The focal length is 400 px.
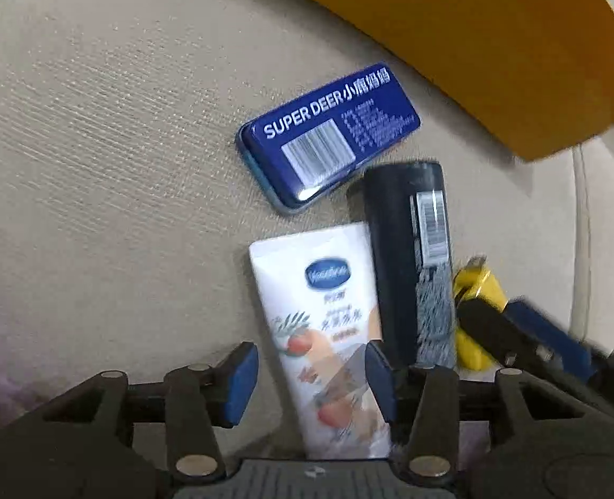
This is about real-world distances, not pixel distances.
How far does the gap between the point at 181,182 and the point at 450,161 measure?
147 millimetres

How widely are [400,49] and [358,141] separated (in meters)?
0.07

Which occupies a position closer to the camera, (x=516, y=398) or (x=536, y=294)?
(x=516, y=398)

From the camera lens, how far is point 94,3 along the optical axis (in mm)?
122

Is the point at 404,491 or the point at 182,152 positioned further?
the point at 182,152

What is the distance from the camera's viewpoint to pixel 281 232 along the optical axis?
0.15m

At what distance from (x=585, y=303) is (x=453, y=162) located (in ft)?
0.66

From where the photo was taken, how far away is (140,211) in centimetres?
12.6

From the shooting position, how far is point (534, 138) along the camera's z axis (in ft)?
0.71

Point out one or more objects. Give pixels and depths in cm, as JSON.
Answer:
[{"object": "white lotion tube", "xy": [321, 305], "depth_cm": 14.9}, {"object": "blue tin", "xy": [329, 135], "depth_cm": 15.6}]

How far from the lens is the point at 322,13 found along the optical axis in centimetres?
17.8

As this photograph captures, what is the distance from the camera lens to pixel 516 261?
0.23m

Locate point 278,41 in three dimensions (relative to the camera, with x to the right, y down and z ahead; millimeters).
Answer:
(-13, -96, 162)

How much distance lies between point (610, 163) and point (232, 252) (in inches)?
20.13

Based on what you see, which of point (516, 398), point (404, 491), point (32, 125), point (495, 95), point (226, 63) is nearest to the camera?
point (404, 491)

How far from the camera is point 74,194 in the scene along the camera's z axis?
0.12 m

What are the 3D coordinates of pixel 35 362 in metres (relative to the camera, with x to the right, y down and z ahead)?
(-0.091, 0.038, 0.104)

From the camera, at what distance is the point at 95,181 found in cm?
11.9
